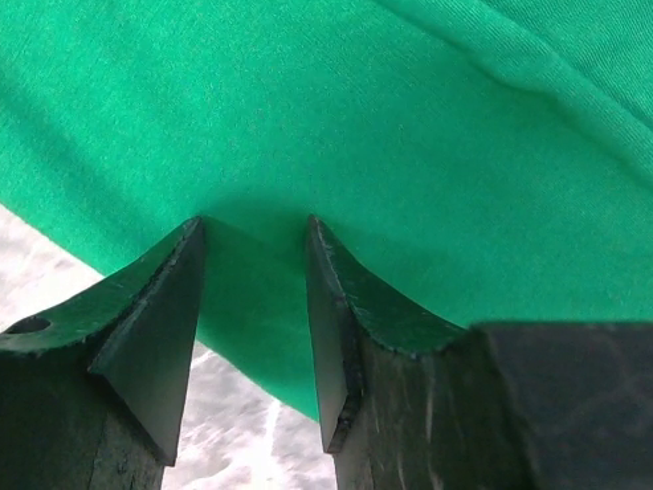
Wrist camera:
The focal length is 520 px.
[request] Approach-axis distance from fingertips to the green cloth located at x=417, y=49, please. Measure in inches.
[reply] Still 1.4 in.
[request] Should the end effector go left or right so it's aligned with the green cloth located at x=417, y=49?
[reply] Right, no doubt.
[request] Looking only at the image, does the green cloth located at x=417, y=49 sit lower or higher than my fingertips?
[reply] In the image, the green cloth located at x=417, y=49 appears higher than the fingertips.
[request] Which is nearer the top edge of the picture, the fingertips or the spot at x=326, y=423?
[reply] The fingertips are closer to the top edge than the spot at x=326, y=423.
